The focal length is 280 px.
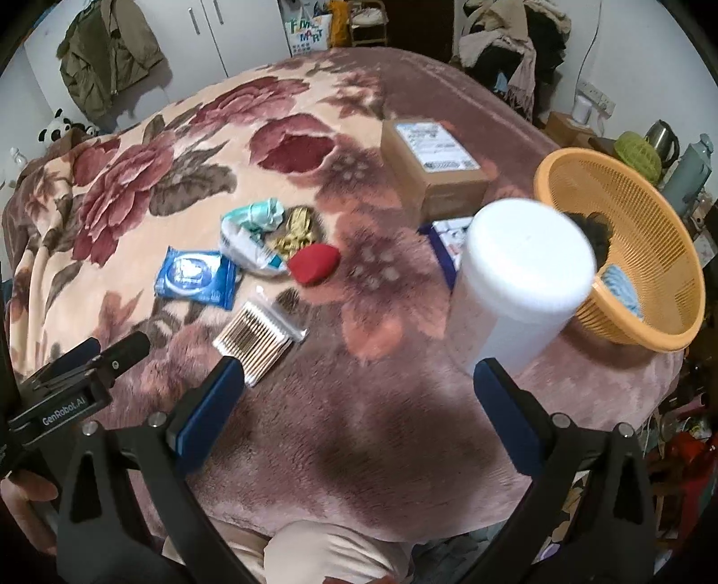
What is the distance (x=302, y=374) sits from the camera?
0.879 ft

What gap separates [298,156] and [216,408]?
0.438 meters

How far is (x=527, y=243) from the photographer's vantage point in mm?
147

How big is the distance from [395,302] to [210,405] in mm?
229

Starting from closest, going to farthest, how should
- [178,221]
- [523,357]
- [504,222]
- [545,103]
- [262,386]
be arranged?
[504,222], [523,357], [262,386], [178,221], [545,103]

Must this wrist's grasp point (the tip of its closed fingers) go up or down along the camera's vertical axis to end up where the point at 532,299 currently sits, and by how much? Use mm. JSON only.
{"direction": "up", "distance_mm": 29}

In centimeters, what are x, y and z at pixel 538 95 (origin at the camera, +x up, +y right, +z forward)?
(113.0, 108.3, 106.2)

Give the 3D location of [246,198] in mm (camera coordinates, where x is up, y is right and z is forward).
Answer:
(135, -167, 387)

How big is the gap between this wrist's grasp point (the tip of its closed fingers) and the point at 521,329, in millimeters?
107

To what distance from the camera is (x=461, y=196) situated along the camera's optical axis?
0.976ft

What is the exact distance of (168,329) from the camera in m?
0.304

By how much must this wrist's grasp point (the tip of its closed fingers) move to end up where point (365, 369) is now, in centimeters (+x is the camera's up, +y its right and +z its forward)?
(-4.4, 0.9, 12.9)

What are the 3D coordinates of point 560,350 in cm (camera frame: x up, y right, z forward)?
(-6.9, 22.0, 23.0)

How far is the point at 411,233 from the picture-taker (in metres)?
0.336

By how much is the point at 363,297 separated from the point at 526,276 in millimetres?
180

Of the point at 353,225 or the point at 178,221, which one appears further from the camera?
the point at 178,221

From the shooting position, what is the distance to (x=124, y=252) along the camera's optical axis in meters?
0.427

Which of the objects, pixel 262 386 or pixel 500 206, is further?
pixel 262 386

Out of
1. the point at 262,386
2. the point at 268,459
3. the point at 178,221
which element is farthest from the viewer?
the point at 178,221

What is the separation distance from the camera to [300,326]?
0.965 feet

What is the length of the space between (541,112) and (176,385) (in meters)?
2.063

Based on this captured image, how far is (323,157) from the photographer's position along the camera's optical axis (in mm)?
423

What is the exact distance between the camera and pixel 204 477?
20.8 cm

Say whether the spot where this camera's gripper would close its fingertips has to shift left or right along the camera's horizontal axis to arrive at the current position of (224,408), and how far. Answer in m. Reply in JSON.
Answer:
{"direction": "left", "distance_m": 0.048}

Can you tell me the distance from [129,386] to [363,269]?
370 mm

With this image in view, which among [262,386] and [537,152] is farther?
[537,152]

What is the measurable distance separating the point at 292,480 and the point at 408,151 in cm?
38.8
